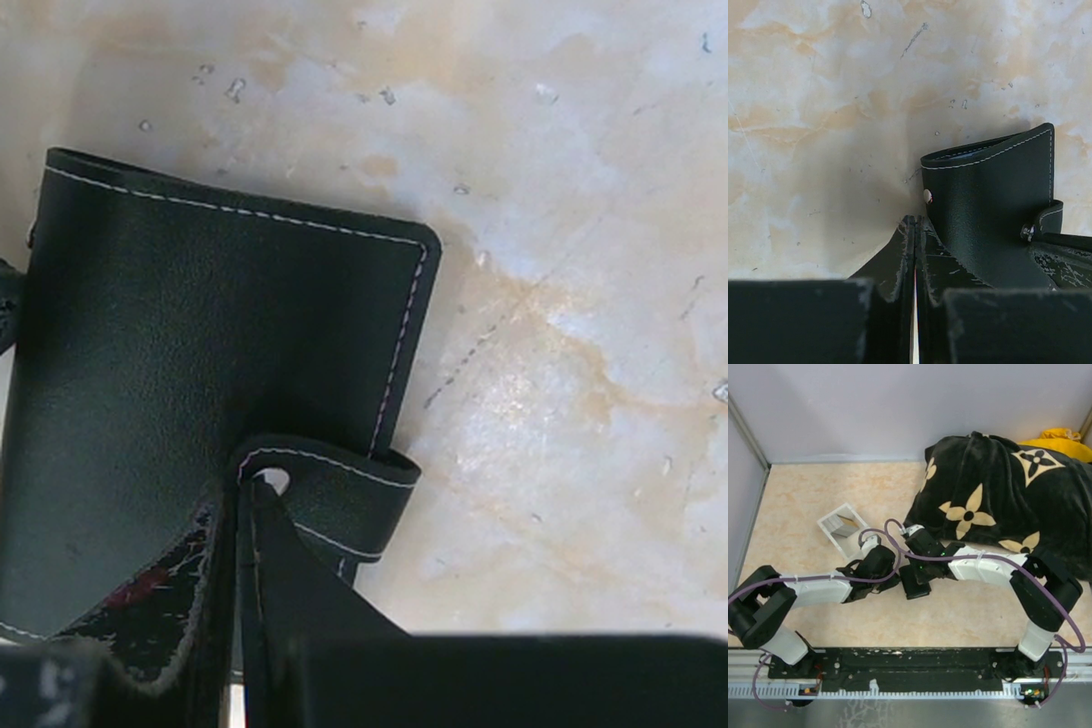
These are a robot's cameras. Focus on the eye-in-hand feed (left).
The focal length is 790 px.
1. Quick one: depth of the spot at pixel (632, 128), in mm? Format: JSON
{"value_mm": 151}
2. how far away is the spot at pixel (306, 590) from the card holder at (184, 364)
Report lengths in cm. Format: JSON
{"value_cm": 7.6}
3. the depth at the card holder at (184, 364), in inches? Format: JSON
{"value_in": 6.1}
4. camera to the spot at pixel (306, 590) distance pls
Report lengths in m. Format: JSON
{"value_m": 0.090}
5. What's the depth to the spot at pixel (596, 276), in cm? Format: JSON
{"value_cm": 15.8}
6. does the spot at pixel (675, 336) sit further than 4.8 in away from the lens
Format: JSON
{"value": true}
